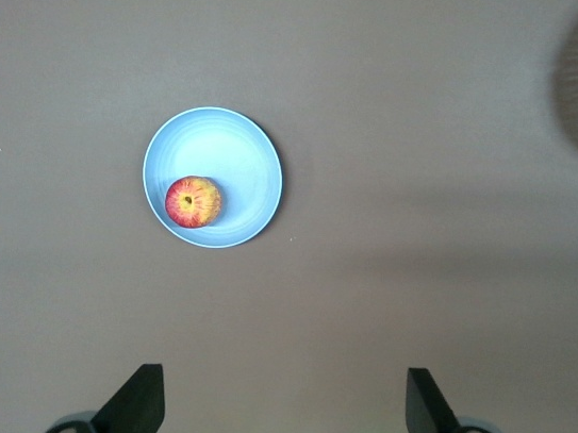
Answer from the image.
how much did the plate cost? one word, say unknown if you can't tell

Unknown

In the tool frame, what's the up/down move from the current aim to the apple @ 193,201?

Up by 7.4 cm.

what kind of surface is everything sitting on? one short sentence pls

It's a plain, smooth grey-brown surface.

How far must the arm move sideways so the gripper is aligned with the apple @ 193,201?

Left by 15.0 cm.

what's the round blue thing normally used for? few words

Serving or holding food

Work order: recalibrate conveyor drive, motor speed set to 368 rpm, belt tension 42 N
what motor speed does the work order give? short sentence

The motor speed is set to 368 rpm.

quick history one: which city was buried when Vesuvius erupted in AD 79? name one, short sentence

Pompeii was buried by the eruption of Vesuvius in AD 79.

